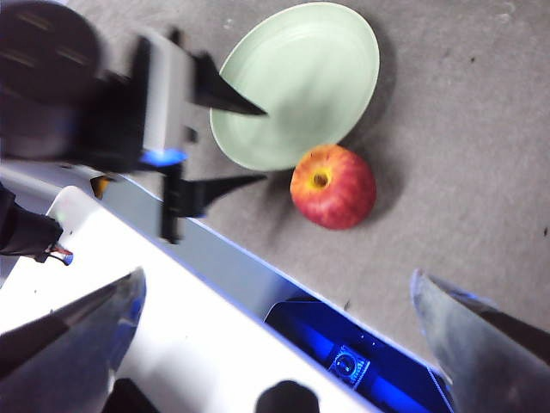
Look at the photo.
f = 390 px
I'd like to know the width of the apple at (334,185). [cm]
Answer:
roughly 7.2 centimeters
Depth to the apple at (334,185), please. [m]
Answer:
roughly 0.310 meters
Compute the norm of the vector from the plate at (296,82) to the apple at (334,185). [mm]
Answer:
roughly 183 millimeters
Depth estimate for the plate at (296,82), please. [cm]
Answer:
roughly 44.2 centimeters
